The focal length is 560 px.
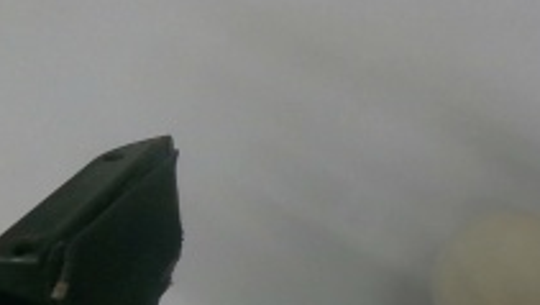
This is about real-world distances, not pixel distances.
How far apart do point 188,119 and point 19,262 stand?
13.9 cm

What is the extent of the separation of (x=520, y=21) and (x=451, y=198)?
0.250 ft

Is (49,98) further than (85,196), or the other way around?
(49,98)

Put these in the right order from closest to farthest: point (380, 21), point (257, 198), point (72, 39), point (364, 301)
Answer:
point (364, 301), point (257, 198), point (380, 21), point (72, 39)

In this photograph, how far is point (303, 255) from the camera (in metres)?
0.173

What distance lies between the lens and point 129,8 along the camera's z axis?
0.230 metres

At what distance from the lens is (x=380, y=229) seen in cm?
17.2

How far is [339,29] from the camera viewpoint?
0.208m

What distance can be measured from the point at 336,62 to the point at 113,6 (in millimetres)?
95

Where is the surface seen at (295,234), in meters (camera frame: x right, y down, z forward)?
(0.009, 0.026, 0.177)

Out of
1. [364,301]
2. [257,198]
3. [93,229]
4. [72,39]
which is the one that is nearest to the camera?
[93,229]

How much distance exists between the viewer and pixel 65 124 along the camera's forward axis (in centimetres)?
21.1

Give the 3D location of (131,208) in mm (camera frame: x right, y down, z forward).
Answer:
(-18, 7, 78)

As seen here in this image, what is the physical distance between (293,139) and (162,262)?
10.9cm

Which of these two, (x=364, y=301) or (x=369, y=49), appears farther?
(x=369, y=49)

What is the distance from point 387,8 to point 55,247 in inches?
6.69

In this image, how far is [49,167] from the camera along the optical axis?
0.670ft

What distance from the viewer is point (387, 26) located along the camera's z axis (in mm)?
204

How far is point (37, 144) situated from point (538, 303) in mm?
172

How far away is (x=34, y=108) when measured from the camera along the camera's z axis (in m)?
0.216

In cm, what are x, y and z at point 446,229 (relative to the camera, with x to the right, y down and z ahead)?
(5.5, 2.4, 16.8)

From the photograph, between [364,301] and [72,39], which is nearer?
[364,301]

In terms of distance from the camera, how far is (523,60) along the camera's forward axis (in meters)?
0.188
